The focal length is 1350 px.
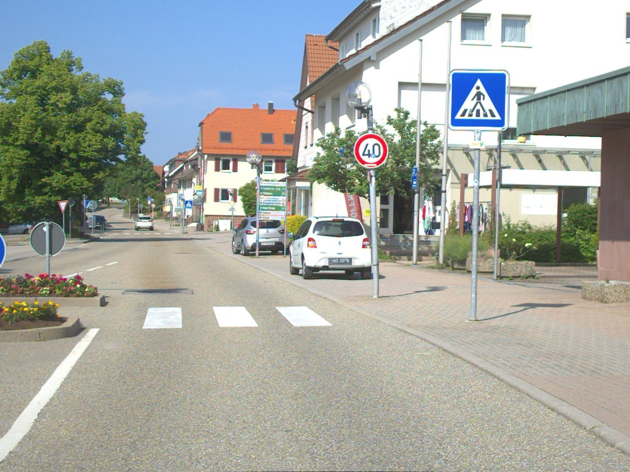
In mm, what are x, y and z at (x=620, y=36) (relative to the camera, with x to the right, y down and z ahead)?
(10864, -7047, 47769)

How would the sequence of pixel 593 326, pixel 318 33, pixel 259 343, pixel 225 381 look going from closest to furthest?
pixel 225 381 < pixel 259 343 < pixel 593 326 < pixel 318 33

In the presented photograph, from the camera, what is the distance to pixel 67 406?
10.6 meters

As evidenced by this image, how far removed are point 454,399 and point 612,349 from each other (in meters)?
4.19

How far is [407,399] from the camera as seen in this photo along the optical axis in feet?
36.3

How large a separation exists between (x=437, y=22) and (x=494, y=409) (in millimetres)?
37257

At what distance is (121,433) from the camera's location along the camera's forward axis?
940cm

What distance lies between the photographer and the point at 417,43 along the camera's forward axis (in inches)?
1845

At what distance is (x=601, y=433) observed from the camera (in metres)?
9.08

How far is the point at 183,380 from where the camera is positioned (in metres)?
12.2

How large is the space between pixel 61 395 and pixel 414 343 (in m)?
5.53

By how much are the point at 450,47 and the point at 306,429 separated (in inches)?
1519

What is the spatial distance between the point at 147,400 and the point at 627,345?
643cm

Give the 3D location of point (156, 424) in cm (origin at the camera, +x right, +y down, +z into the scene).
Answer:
(-114, 135, 971)

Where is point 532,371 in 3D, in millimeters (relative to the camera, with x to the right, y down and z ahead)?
(2049, 1270, 12678)

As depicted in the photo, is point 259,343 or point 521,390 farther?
point 259,343

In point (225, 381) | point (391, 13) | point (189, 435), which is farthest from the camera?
point (391, 13)

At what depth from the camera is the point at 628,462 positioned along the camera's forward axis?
820 cm

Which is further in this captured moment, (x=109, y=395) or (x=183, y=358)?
(x=183, y=358)

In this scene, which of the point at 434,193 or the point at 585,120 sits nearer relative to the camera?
the point at 585,120

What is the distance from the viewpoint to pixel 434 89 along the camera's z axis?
47.2m

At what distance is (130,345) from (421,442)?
7.04m

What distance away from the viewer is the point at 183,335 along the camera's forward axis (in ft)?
55.2
